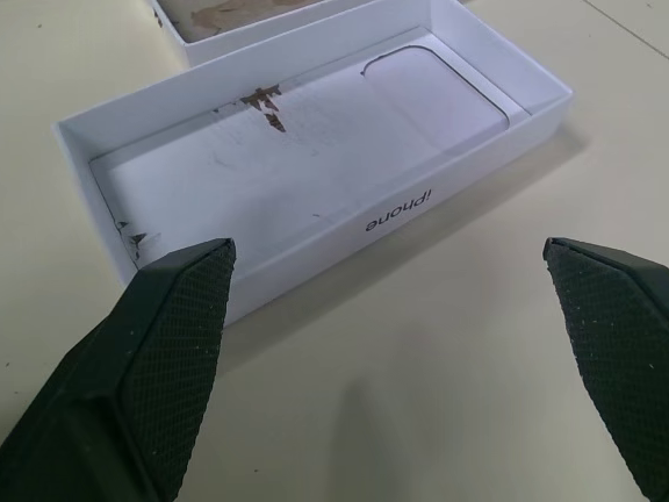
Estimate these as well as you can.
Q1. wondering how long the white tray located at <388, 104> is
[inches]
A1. Looks like 8.2 inches.

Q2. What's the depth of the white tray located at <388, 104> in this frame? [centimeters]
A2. Maybe 23.5 centimeters.

